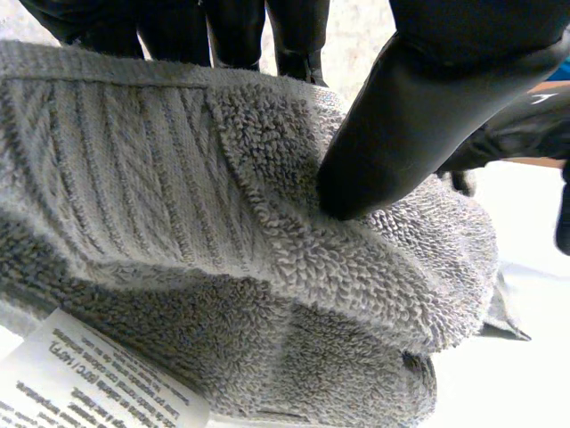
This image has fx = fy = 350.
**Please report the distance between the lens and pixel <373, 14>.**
I'd say 0.835 m.

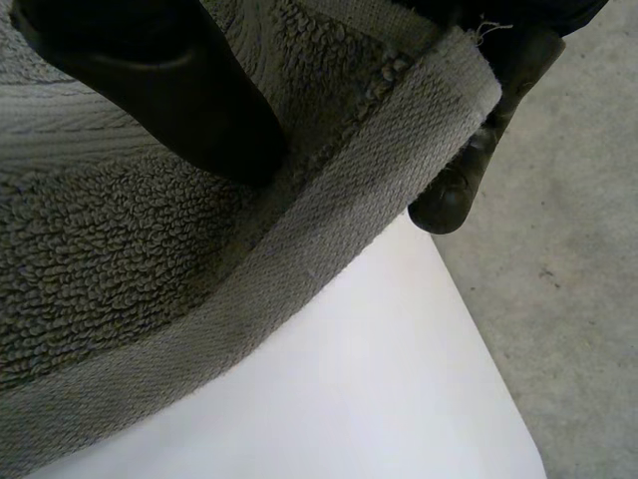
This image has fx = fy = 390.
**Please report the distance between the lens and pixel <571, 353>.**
I'd say 0.467 m.

